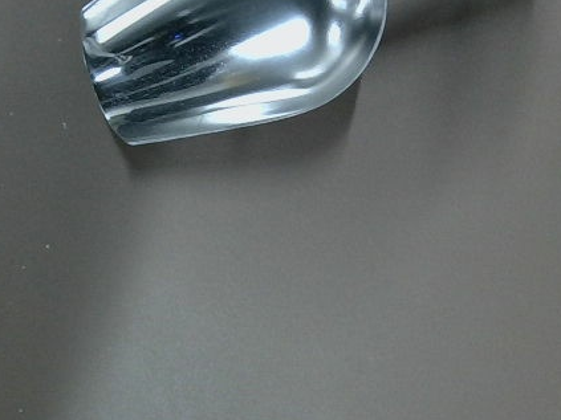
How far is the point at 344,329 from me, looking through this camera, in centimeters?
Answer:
The point at 344,329 sits about 32.0 cm away.
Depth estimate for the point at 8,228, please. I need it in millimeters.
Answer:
Maybe 306 mm.
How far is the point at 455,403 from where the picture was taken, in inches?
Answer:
It's roughly 12.8 in from the lens.
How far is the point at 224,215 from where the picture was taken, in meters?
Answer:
It's 0.312 m away.
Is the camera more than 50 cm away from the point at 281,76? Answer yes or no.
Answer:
No.
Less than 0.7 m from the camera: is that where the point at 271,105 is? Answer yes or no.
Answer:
Yes.
